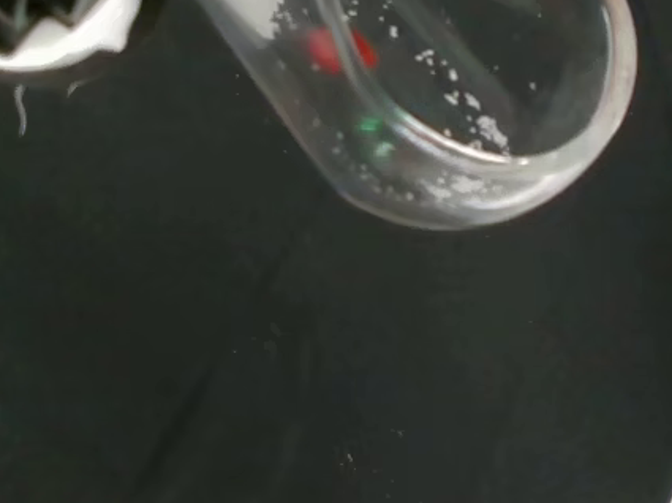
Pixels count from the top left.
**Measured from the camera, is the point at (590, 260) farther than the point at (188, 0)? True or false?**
true

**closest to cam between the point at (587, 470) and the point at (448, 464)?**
point at (448, 464)

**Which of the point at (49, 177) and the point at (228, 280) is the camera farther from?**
point at (228, 280)

